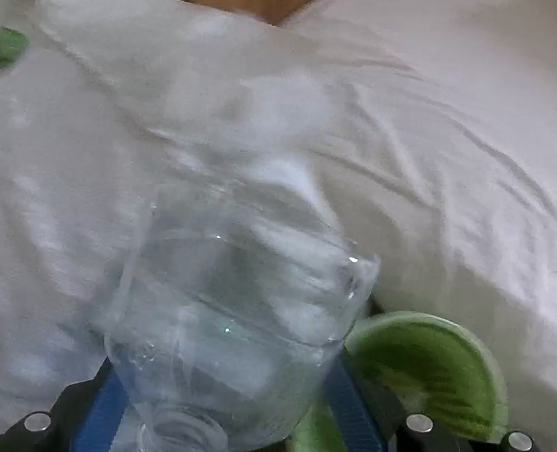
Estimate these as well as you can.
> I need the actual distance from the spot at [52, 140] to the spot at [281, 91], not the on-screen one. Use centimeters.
17.7
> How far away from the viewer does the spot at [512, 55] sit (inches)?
23.7
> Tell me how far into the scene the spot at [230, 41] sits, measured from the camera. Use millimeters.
222
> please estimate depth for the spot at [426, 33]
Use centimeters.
64.5
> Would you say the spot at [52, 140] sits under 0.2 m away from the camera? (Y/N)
N
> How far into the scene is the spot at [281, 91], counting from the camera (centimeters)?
21.1
